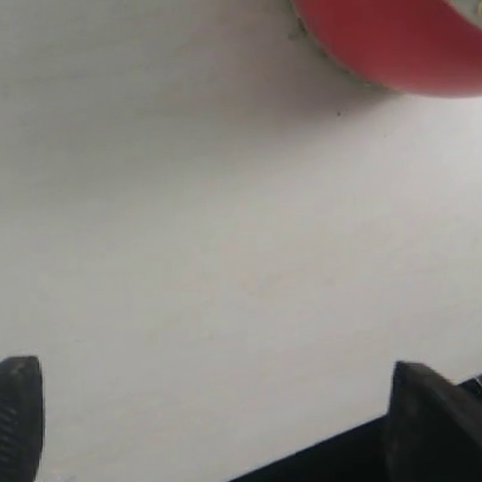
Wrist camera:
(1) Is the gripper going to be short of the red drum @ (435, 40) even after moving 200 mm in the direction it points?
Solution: No
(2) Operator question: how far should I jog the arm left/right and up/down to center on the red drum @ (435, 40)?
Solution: 67 mm right and 67 mm up
